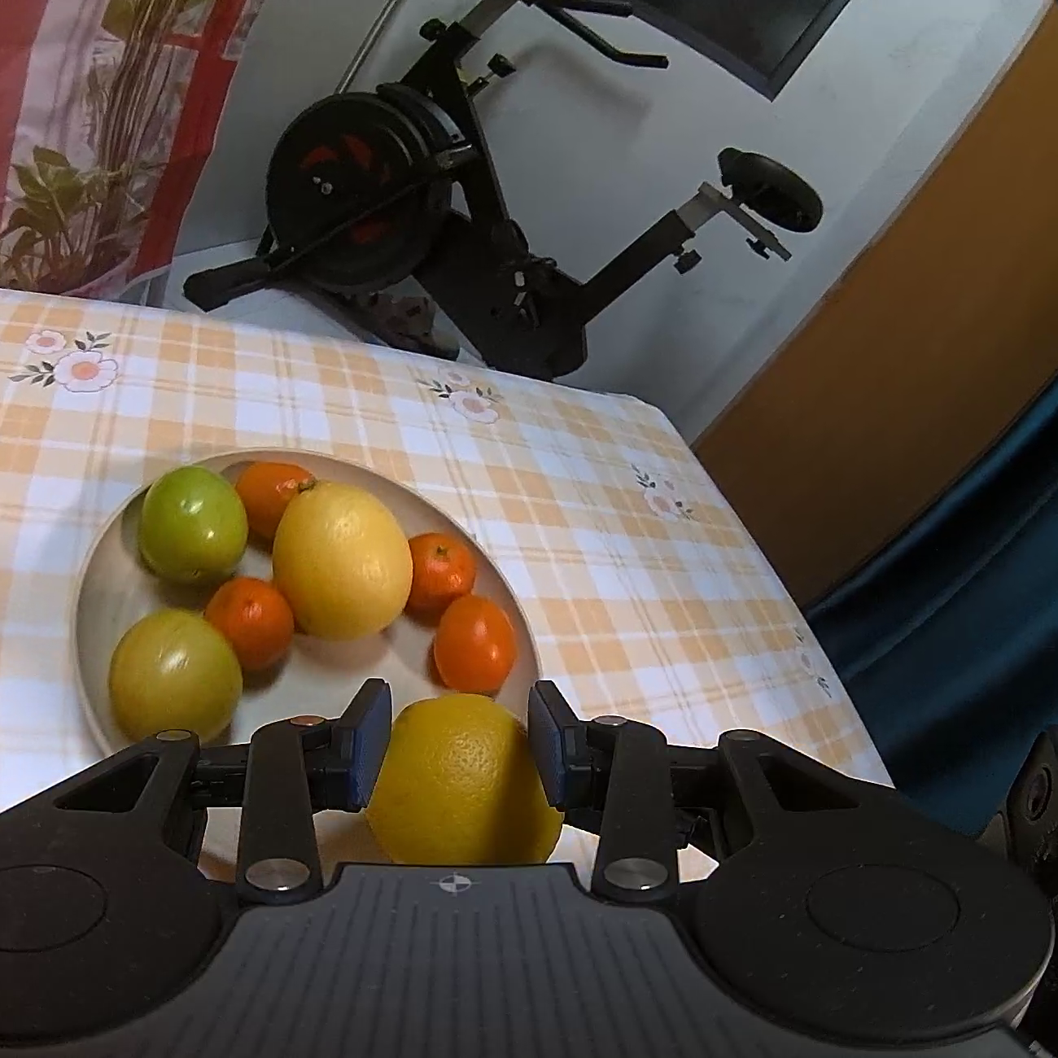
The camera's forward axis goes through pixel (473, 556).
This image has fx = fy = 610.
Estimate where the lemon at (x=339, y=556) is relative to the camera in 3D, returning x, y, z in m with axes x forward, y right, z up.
(0.224, -0.043, -0.002)

